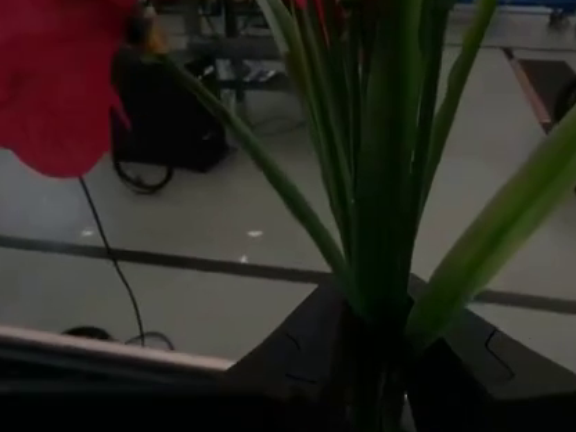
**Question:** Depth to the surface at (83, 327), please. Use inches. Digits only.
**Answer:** 63.2

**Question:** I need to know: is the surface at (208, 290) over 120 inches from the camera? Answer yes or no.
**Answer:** no

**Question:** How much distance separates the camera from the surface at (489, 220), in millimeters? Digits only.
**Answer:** 76

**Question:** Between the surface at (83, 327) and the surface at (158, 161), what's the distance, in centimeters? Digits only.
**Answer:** 111.5

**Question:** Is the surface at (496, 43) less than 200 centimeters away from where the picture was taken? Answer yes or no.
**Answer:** no

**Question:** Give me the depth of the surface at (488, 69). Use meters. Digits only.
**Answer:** 3.700

